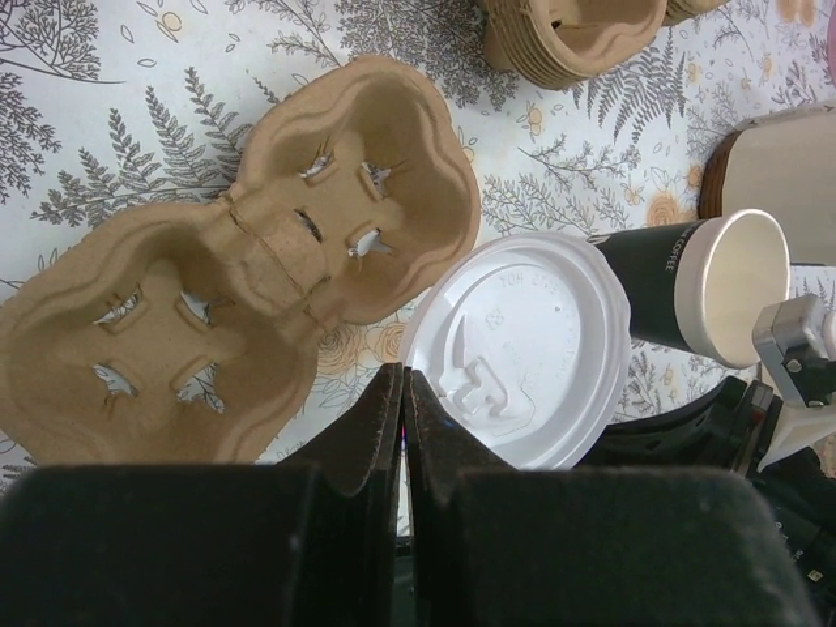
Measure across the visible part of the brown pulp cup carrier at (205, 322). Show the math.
Actual span ≈ 21.0 cm
Edges: (25, 446), (460, 149)
Apparent span = √((460 - 25)² + (446 - 149)²) = 527 px
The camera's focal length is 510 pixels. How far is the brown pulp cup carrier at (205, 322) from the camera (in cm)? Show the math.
Distance from the camera = focal length · actual span / apparent span = 510 · 21.0 / 527 = 20.3 cm
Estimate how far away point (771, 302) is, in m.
0.294
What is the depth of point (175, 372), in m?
0.229
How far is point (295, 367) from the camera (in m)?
0.220
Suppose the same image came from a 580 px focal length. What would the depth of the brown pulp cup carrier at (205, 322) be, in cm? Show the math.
Distance from the camera = focal length · actual span / apparent span = 580 · 21.0 / 527 = 23.1 cm
